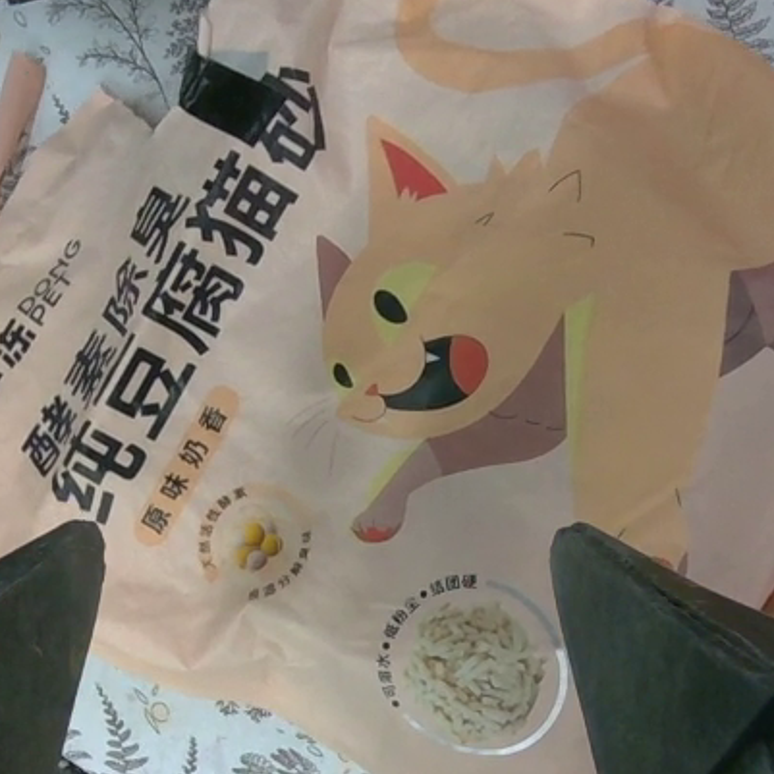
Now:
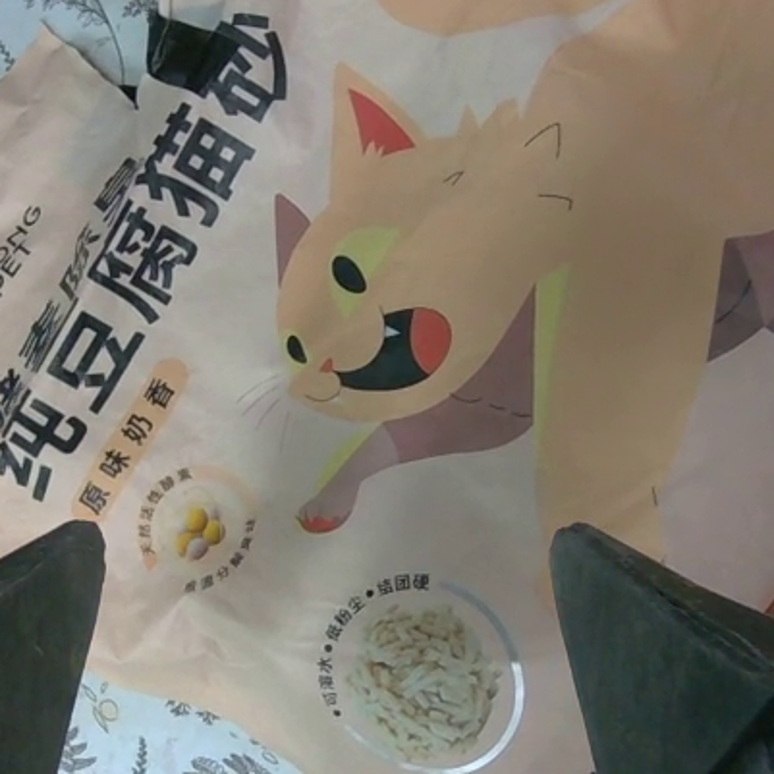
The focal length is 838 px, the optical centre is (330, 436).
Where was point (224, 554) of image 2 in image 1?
[284, 564]
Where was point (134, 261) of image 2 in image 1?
[186, 298]
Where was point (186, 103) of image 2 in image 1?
[234, 150]
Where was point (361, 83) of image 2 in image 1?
[393, 134]
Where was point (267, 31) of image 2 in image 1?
[309, 85]
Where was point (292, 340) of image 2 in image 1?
[338, 367]
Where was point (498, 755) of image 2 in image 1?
[546, 733]
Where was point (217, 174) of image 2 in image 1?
[262, 217]
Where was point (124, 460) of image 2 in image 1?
[183, 482]
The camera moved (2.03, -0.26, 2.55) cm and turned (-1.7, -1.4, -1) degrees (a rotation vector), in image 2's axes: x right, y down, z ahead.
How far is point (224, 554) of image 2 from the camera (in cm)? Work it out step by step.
Match in image 1: (284, 564)
Lens distortion: small
With the camera's turn undone = (284, 564) rotated by (1.7, 1.4, 1) degrees = (303, 538)
Shift in x = 303 - 224 = 79 px
Pixels from centre = 303 - 330 = -27 px
Depth = (focal length * move right - pixels from centre * move ahead) / shift = (838 * 2.03 - (-27) * 2.55) / 79 = (1701.14 - (-68.85)) / 79 = 1769.99 / 79 = 22.4 cm
